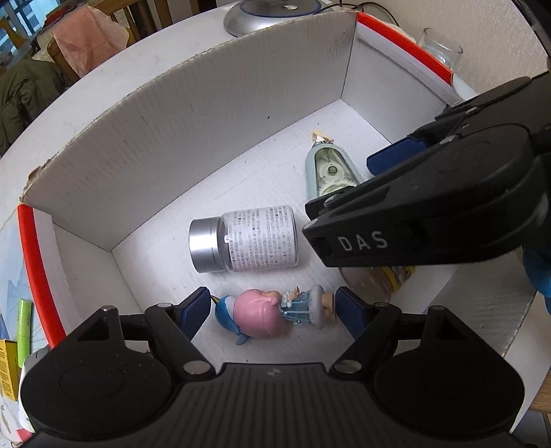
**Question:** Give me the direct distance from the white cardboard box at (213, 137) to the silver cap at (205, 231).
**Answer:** 73 millimetres

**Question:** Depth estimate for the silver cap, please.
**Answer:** 157 millimetres

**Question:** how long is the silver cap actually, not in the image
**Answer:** 35 millimetres

